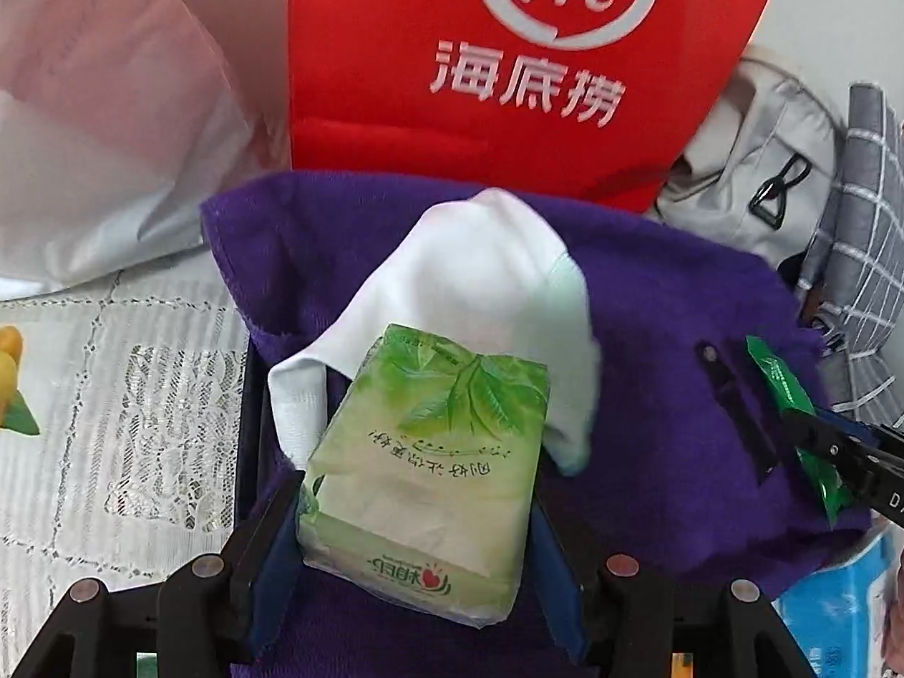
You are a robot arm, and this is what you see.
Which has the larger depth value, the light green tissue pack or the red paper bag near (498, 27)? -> The red paper bag.
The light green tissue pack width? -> About 5.3 centimetres.
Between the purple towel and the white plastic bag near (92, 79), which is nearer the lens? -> The white plastic bag.
